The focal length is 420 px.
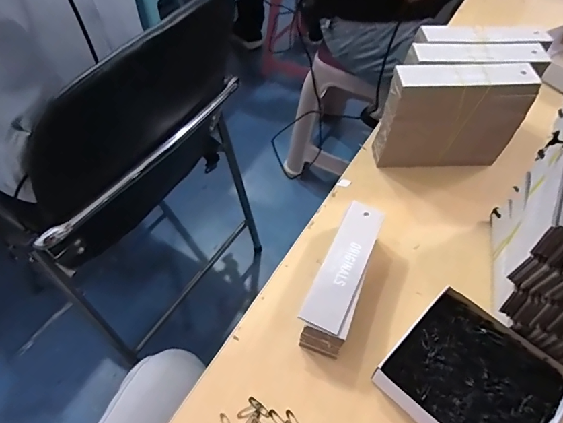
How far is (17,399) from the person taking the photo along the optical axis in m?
0.986

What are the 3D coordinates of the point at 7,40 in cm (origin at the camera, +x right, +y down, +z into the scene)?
(-35.2, -21.9, 51.7)

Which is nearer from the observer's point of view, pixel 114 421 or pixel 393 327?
pixel 393 327

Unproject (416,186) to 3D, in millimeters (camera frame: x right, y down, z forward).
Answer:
(142, -27, 451)

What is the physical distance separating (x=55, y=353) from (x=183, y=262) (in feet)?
1.313

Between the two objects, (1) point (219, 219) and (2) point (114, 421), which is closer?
(2) point (114, 421)

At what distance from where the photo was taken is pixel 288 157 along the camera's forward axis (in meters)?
1.344

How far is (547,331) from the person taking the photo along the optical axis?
31.4 cm

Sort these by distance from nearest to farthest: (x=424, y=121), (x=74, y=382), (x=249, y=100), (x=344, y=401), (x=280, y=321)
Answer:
(x=344, y=401) < (x=280, y=321) < (x=424, y=121) < (x=74, y=382) < (x=249, y=100)

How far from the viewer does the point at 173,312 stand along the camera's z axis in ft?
3.258

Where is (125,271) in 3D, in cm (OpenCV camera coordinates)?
(-44.4, 16.9, 116.3)

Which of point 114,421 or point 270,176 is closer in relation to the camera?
point 114,421

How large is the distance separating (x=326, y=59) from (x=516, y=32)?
67.0 centimetres

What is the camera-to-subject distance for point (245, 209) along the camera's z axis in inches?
44.79

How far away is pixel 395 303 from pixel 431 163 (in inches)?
6.95

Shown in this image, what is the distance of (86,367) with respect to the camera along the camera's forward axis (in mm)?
1012

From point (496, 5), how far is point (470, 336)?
0.597m

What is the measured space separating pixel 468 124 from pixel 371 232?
157 mm

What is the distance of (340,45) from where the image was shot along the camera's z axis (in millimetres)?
981

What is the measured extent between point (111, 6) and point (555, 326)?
0.694 m

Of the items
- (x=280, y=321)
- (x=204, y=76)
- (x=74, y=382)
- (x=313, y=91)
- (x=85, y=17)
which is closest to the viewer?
(x=280, y=321)

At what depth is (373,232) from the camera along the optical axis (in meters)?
0.364

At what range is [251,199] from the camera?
56.16 inches
